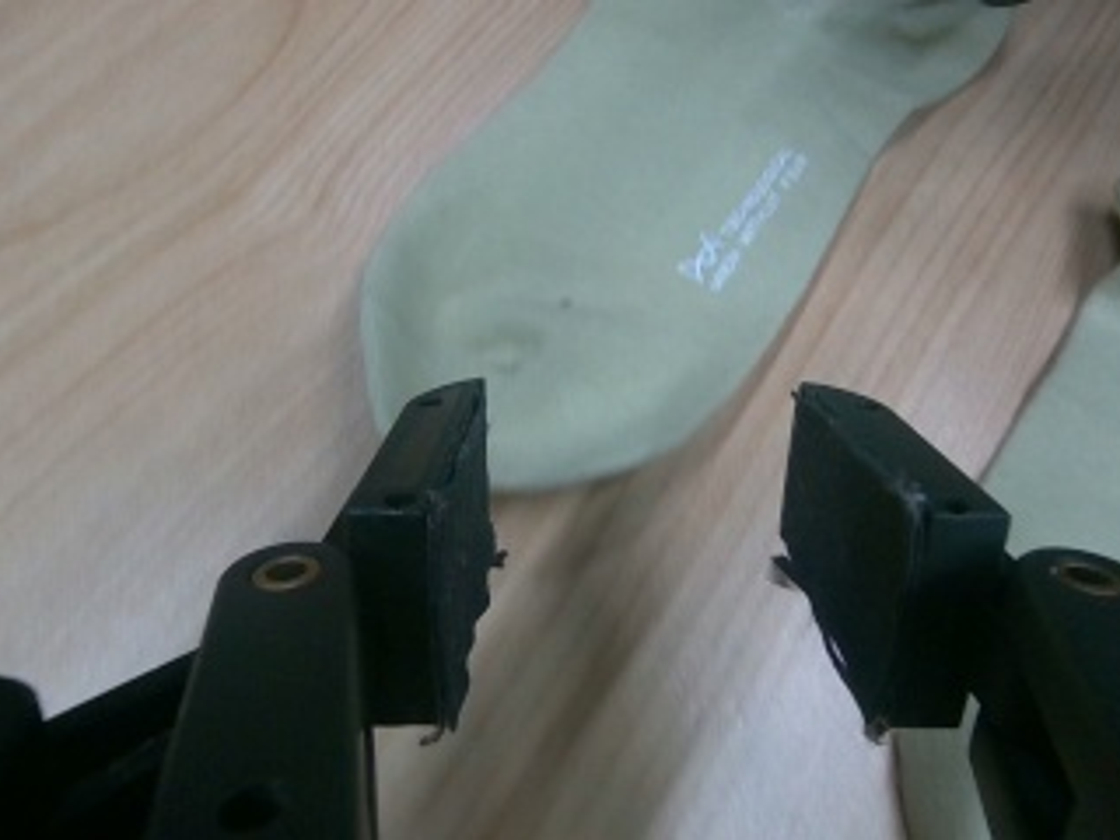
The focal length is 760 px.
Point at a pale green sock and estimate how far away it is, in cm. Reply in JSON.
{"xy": [589, 271], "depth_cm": 16.2}
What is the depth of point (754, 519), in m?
0.145
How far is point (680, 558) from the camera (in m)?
0.141
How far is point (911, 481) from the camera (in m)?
0.073
